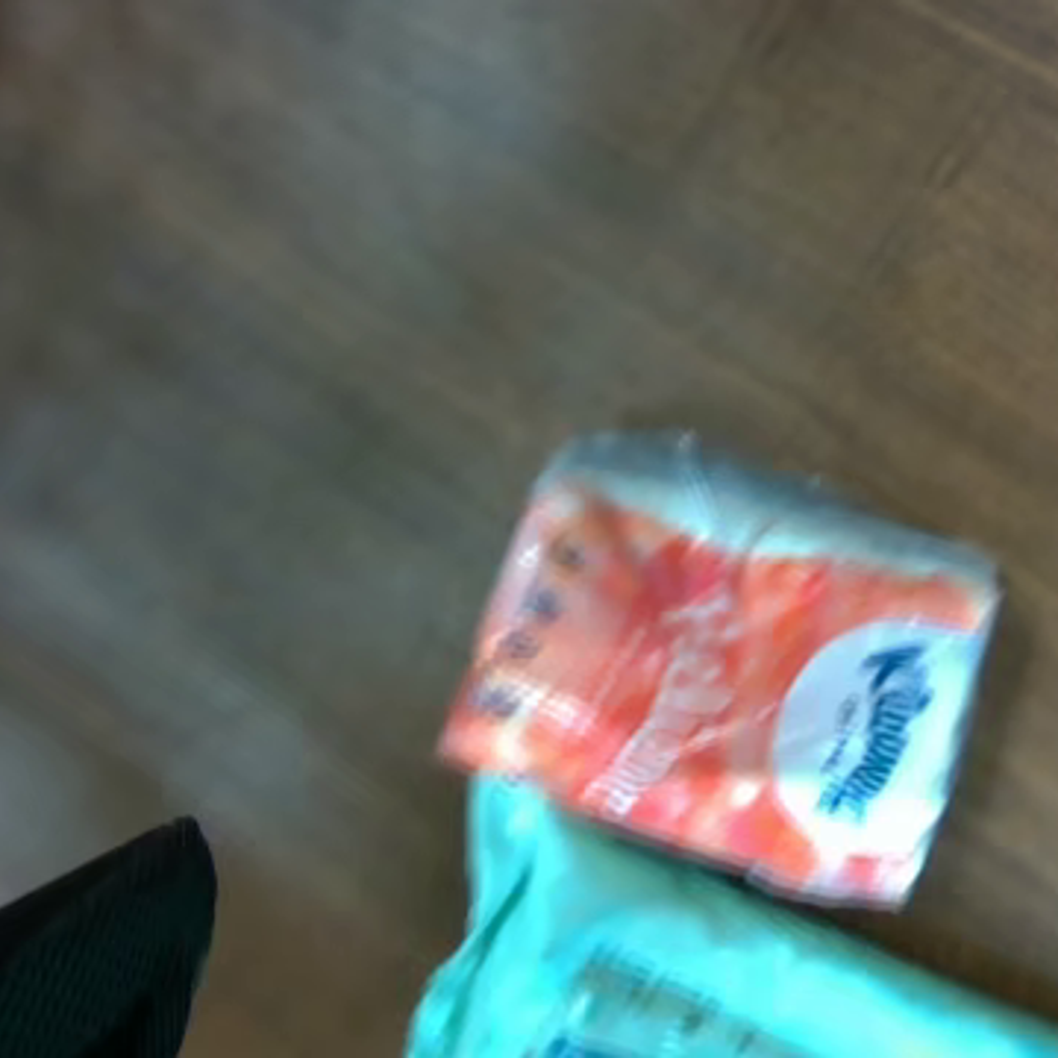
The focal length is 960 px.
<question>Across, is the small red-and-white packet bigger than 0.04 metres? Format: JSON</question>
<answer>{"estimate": true}</answer>
